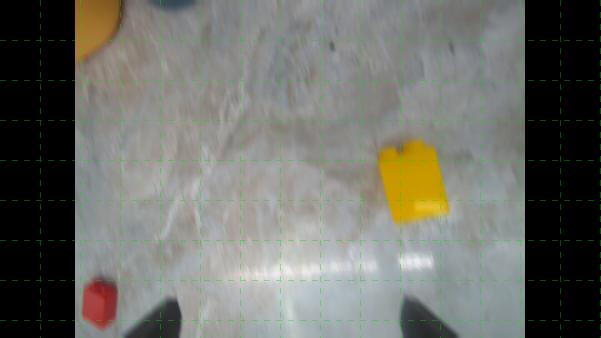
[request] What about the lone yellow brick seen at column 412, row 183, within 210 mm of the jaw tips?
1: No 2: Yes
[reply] 2: Yes
